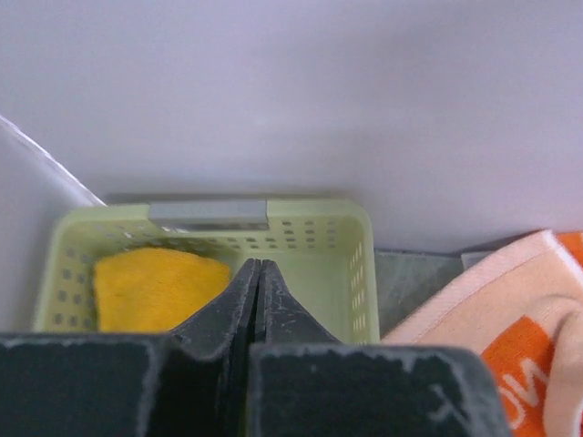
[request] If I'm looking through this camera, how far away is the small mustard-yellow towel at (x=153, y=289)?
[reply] about 27.2 cm
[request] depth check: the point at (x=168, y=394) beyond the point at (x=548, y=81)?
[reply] no
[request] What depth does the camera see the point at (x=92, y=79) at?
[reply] about 18.1 cm
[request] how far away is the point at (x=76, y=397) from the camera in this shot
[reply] about 3.0 cm
